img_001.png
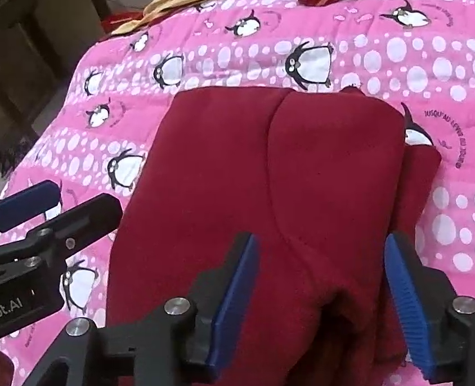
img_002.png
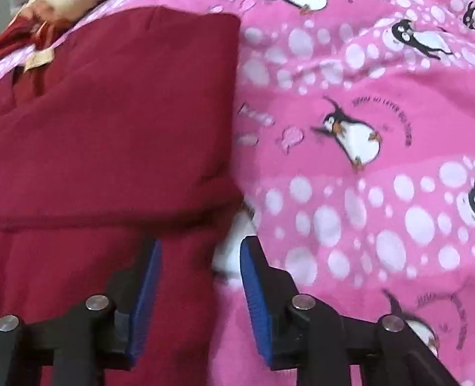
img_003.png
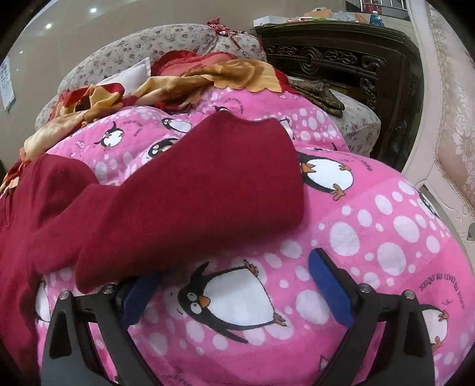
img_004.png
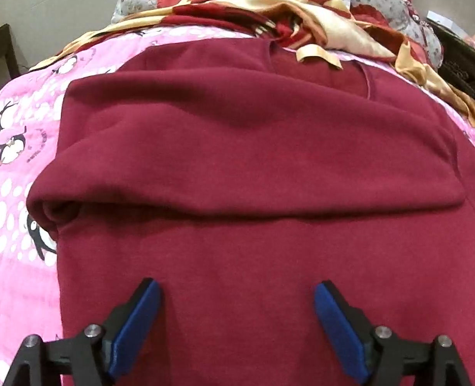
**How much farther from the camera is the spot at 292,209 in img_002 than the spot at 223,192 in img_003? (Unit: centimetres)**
7.5 cm.

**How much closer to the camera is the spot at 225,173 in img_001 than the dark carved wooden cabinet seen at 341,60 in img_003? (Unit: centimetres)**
26.0 cm.

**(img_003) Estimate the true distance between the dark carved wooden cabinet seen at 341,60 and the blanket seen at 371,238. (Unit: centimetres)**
About 81.3 cm.

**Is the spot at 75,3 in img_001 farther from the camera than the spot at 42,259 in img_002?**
Yes.

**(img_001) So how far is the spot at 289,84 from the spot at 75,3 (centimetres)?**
About 199.1 cm.

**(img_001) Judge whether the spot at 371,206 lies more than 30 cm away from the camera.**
No.

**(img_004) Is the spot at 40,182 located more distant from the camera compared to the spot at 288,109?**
No.

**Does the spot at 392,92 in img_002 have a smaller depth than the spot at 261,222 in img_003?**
No.

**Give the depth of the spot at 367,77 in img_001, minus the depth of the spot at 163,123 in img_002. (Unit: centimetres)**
8.6 cm.

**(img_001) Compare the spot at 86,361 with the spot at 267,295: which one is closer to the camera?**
The spot at 86,361.

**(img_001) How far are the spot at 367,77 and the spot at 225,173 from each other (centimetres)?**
About 15.7 cm.

